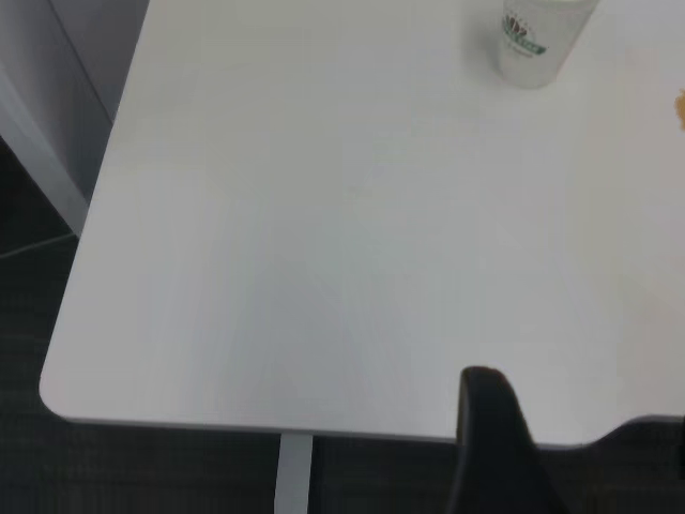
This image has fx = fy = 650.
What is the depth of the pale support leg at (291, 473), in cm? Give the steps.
Physical size ≈ 6.5 cm
Edge pixels: (277, 473), (309, 475)
Size in pixels = sqrt((309 - 277)^2 + (475 - 473)^2) = 32 px
Distance = focal length * physical size / size in pixels = 650 * 6.5 / 32 = 132.0 cm
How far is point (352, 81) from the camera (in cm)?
64.9
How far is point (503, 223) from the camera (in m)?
0.567
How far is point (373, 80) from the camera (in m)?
0.648
